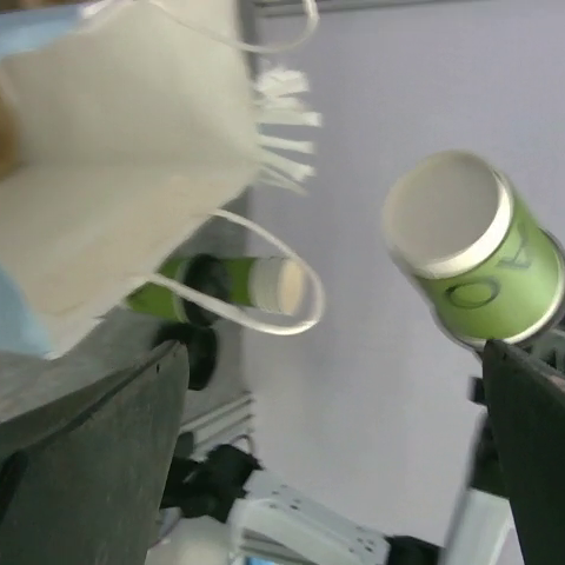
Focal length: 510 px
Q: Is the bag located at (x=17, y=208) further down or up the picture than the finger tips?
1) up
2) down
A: 1)
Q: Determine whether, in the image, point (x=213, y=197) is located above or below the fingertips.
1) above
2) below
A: 1)
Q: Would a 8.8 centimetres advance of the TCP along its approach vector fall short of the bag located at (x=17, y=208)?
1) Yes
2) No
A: 1)
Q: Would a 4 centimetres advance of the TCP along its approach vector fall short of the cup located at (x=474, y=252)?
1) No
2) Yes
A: 2)
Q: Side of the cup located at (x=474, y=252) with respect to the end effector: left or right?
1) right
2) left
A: 1)
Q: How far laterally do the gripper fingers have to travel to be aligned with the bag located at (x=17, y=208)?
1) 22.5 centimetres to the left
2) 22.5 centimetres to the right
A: 1)
